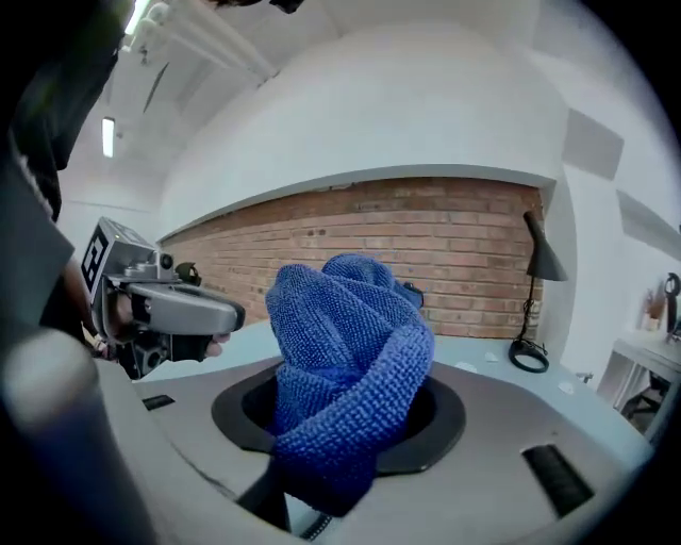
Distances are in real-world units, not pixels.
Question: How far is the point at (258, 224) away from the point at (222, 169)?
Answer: 66.7 centimetres.

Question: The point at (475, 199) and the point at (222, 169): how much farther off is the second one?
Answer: 51.8 centimetres.

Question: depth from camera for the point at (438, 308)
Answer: 60.1 centimetres.

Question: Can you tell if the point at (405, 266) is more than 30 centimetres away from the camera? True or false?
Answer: True.

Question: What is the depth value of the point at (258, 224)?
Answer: 103.4 centimetres.

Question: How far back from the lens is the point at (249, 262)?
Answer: 107.2 centimetres.

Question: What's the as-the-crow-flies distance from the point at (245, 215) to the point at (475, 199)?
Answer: 142.6 centimetres.

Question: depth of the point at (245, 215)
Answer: 109.9 centimetres.

